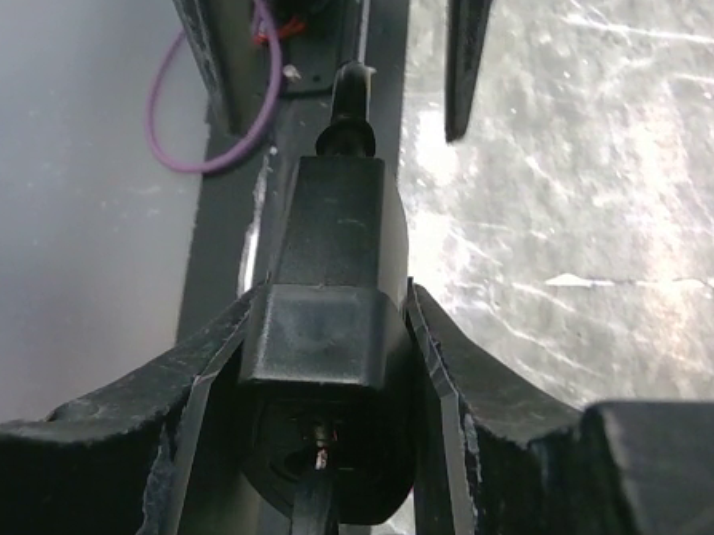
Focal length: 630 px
Between the spot at pixel (125,87) and the spot at pixel (417,230), the greater distance from the camera belongs to the spot at pixel (125,87).
The estimated depth of the spot at pixel (104,337) from the camera is 48.2 centimeters.
A straight line from the spot at pixel (104,337) to the spot at pixel (125,87) would be 22.6 centimeters long.
The spot at pixel (703,243) sits 37.1 centimeters from the camera.
For the spot at pixel (595,214) versus the spot at pixel (3,144), closer to the camera is the spot at pixel (595,214).
